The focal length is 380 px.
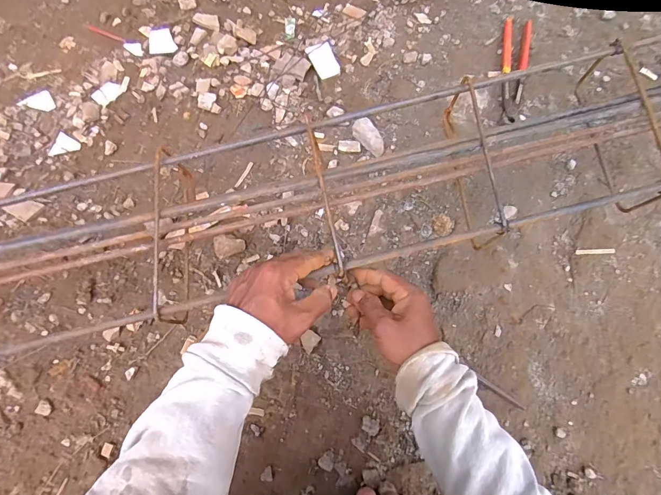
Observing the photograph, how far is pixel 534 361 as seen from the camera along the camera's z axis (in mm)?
538

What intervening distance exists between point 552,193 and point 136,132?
70.9 cm

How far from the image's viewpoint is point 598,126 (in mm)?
429

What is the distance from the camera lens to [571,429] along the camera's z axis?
1.676 ft

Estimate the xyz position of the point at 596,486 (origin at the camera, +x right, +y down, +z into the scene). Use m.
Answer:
(0.355, 0.318, 0.492)

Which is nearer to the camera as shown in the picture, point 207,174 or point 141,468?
point 141,468

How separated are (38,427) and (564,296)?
779 mm

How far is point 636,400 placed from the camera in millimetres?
513

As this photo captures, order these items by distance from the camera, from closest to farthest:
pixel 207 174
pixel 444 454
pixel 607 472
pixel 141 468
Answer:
pixel 141 468 < pixel 444 454 < pixel 607 472 < pixel 207 174

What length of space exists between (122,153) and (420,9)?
0.61 metres

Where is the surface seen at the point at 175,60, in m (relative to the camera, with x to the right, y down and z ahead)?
(-0.280, -0.340, 0.689)

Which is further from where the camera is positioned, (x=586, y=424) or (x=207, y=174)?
(x=207, y=174)

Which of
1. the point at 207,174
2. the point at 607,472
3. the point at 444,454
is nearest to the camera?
the point at 444,454

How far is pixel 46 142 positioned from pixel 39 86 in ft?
0.36

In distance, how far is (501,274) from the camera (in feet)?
1.83

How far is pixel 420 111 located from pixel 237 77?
33.4 centimetres

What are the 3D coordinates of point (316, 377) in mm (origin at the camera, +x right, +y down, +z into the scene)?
(-21, 192, 555)

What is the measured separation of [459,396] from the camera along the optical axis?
1.132ft

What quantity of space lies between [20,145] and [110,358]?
407 mm

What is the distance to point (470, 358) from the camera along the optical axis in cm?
54.0

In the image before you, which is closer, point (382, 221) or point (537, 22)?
point (382, 221)

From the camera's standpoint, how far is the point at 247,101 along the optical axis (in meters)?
0.67

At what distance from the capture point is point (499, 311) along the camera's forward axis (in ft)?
1.80
